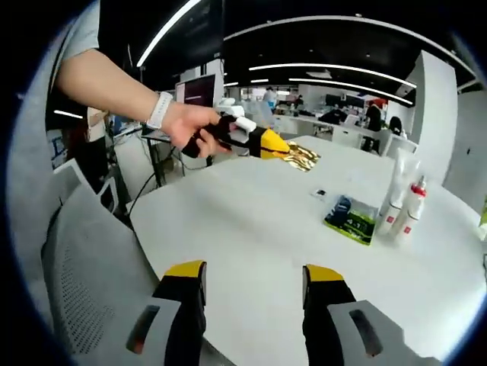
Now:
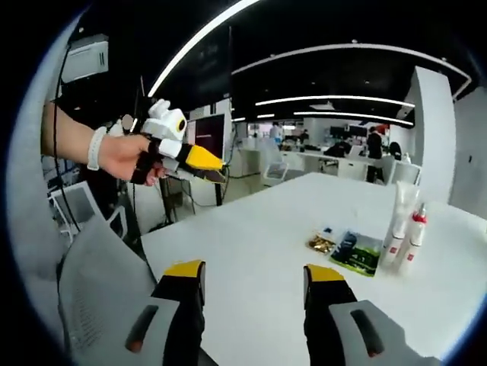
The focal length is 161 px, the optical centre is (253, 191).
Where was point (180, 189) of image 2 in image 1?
[170, 155]
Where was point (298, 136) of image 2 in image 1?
[293, 101]
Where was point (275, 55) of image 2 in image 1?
[271, 21]
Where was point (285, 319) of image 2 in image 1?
[277, 285]
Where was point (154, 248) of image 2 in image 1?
[142, 215]
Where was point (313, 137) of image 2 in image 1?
[308, 103]
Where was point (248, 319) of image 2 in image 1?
[238, 285]
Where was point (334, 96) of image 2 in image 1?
[332, 65]
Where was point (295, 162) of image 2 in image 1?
[288, 126]
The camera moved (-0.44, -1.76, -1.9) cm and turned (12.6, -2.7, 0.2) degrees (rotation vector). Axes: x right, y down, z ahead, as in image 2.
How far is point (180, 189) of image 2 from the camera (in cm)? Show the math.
Match in image 1: (170, 155)
Lens distortion: too large to triangulate
Estimated depth ≈ 200.1 cm
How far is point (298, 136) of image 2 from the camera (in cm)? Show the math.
Match in image 1: (293, 101)
Lens distortion: too large to triangulate
Estimated depth ≈ 538.8 cm
